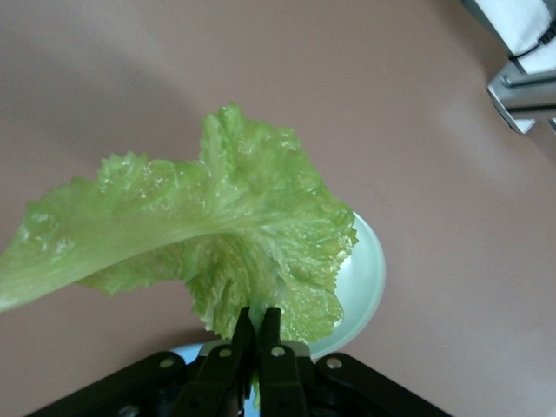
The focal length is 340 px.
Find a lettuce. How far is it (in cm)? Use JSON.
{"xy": [244, 223], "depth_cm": 14.4}
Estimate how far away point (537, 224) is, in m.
0.46
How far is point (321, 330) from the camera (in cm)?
16.8
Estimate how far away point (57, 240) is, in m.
0.12
